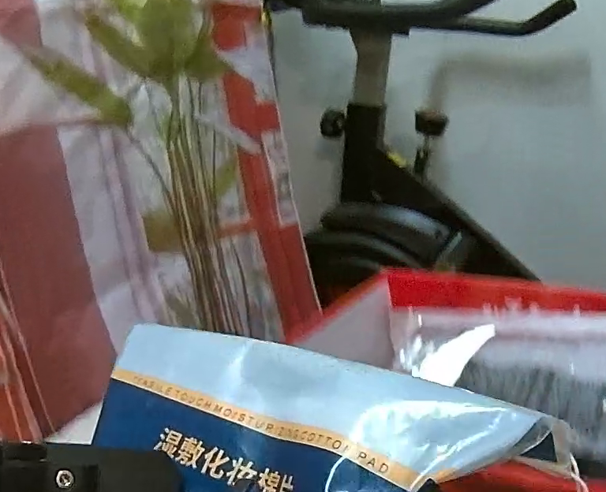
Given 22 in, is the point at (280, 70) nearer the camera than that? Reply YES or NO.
NO
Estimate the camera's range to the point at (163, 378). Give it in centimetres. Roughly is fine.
18
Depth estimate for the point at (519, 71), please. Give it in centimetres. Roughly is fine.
107
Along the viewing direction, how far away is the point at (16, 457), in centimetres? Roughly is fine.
12
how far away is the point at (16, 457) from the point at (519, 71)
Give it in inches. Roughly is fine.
45
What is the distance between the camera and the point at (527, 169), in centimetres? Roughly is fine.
111
